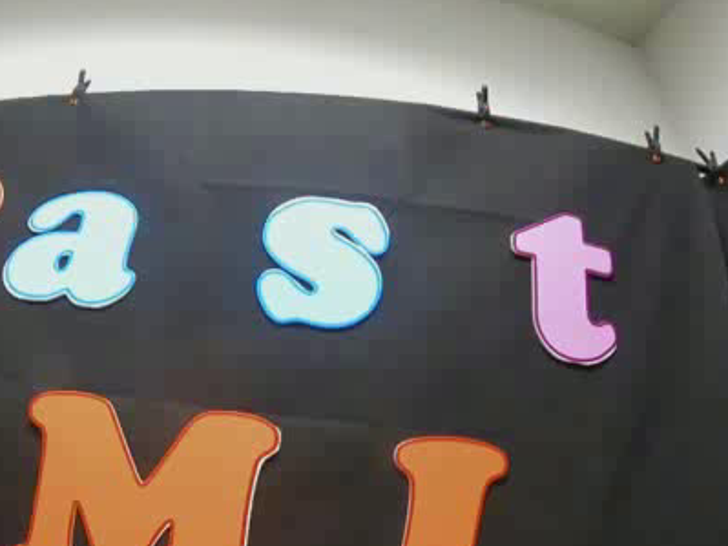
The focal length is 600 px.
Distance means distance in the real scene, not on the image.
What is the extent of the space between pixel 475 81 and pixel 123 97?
0.93m

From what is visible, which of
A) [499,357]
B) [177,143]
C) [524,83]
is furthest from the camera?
[524,83]

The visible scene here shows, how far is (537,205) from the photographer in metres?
0.93

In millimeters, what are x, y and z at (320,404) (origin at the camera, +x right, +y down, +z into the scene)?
(-54, 190, 742)

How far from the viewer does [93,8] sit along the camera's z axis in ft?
4.68

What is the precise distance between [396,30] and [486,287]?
1.08 metres

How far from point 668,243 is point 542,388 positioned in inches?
15.57

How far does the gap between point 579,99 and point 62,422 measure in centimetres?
159.0

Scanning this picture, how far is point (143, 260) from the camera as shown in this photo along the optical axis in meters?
0.81

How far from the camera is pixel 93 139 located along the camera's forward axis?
91.2 cm

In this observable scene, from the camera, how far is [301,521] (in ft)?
2.19

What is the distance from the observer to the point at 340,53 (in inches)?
57.89

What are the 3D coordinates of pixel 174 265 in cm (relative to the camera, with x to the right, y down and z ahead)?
(-26.2, -1.8, 81.1)

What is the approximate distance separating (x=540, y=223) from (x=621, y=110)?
99.7cm

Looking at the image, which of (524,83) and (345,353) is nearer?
(345,353)

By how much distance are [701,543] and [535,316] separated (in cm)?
47.1

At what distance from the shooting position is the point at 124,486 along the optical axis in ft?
2.16

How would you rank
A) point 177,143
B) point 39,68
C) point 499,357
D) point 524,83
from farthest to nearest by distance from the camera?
1. point 524,83
2. point 39,68
3. point 177,143
4. point 499,357

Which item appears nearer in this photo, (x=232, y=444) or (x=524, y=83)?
(x=232, y=444)

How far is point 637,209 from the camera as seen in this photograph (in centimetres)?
96.2

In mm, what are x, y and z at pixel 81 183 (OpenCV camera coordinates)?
(-432, -182, 869)

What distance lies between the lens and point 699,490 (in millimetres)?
750

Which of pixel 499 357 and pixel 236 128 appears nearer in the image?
pixel 499 357
